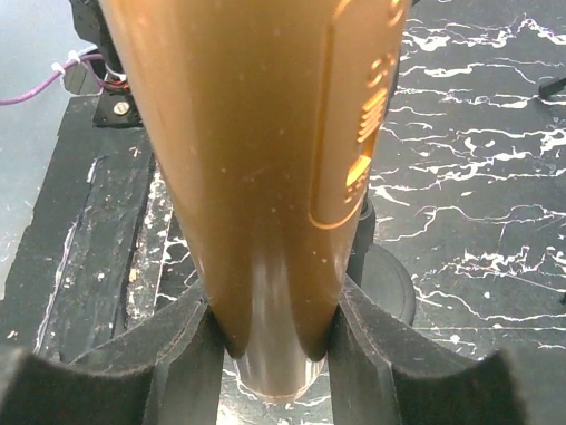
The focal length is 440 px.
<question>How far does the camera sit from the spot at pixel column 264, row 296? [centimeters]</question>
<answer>Judging by eye, the spot at pixel column 264, row 296 is 8.6 centimetres from the camera.</answer>
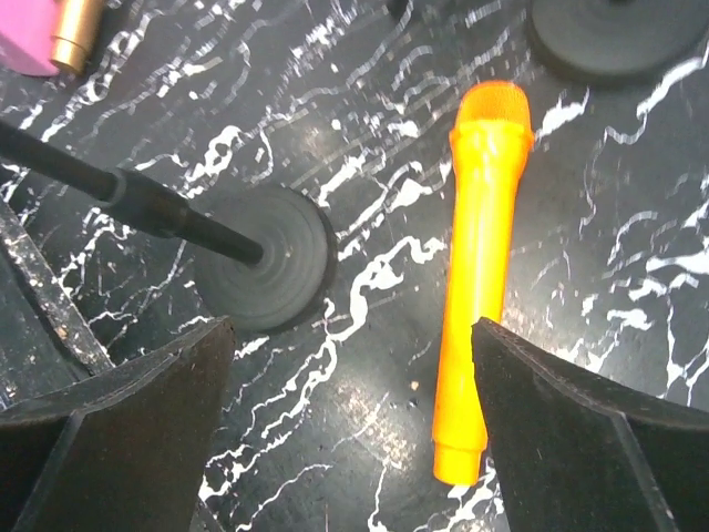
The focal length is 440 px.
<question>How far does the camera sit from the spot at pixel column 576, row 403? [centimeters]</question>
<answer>Judging by eye, the spot at pixel column 576, row 403 is 7.9 centimetres from the camera.</answer>
